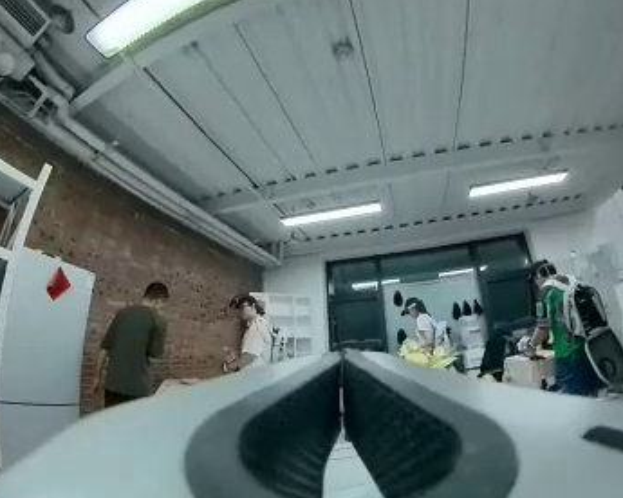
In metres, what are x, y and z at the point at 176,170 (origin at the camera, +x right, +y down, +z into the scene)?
(-1.517, -0.846, 2.825)

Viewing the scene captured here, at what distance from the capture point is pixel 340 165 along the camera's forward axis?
9.157 feet

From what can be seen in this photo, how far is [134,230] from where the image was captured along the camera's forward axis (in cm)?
257.9

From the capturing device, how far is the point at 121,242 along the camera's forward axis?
2.416 metres

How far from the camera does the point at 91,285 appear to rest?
1556 mm

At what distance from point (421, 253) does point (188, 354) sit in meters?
3.634

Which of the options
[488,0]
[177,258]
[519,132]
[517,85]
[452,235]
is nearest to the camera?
[488,0]

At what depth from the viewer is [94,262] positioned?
6.978ft

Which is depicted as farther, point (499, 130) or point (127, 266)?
point (127, 266)

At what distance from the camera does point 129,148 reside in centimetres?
242.5

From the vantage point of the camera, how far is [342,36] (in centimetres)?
145.9

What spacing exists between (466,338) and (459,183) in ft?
6.994

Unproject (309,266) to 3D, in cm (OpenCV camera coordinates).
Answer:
(-3.3, 29.0, 458.4)

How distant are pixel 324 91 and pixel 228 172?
4.841 ft

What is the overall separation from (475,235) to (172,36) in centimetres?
443.3

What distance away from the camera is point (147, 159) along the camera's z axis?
260.9cm

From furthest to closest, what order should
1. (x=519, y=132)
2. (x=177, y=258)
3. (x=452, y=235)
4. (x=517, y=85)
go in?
(x=452, y=235)
(x=177, y=258)
(x=519, y=132)
(x=517, y=85)

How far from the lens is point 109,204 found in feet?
7.546

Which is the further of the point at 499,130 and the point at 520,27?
the point at 499,130

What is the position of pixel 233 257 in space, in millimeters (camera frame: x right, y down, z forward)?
(-1205, 134, 4209)

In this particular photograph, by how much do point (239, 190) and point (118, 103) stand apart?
5.373 feet

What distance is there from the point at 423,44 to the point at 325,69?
2.326ft
